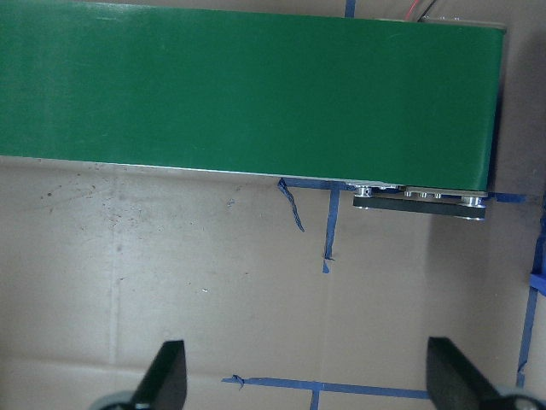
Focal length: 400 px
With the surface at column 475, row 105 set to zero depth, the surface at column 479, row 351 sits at 9 centimeters.
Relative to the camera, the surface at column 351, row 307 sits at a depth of 46 centimeters.
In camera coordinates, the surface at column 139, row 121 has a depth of 38 centimeters.
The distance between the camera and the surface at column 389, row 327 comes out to 47 centimeters.
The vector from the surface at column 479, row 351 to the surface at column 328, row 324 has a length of 18 centimeters.
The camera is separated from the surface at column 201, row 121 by 38 centimeters.
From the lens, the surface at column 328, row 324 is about 47 centimeters away.
